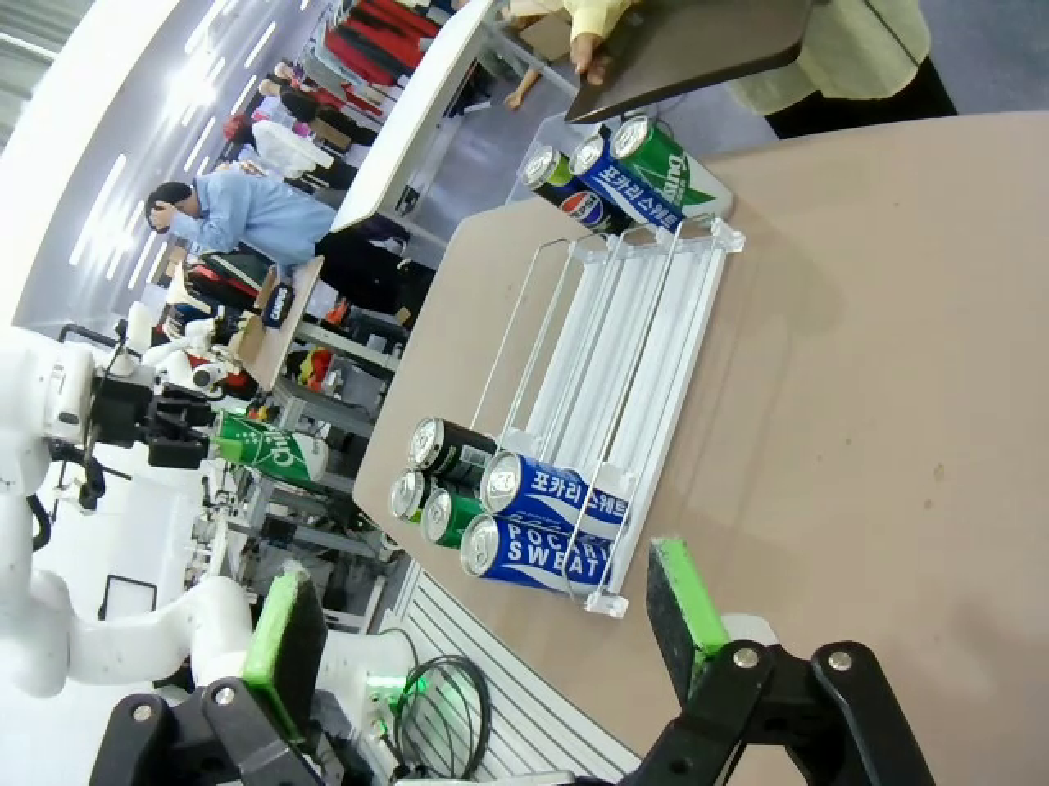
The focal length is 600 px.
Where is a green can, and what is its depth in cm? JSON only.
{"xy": [449, 511], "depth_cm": 52.5}
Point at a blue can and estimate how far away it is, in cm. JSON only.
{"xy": [592, 164], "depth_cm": 55.4}
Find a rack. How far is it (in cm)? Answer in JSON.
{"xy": [599, 416], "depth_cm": 61.2}
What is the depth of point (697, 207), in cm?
55.1
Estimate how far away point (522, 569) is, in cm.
46.5
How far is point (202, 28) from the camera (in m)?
3.472
